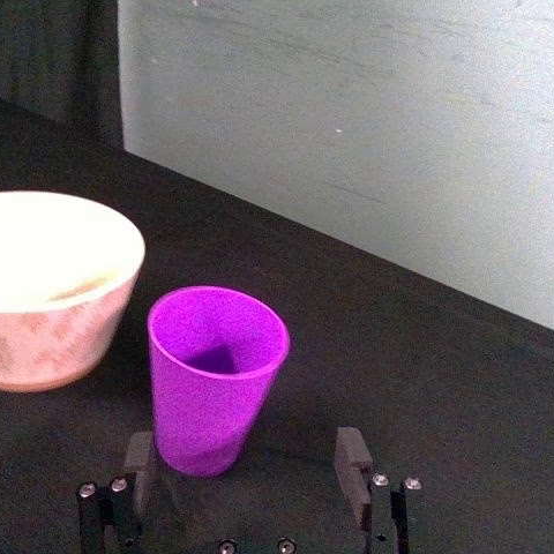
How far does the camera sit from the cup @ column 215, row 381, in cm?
Approximately 18.2 cm

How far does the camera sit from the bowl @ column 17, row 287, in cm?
Approximately 32.0 cm

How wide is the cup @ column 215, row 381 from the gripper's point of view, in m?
Approximately 0.055 m

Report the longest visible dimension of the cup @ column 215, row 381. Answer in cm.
Approximately 9.9 cm

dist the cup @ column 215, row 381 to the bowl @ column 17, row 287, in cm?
Approximately 19.9 cm

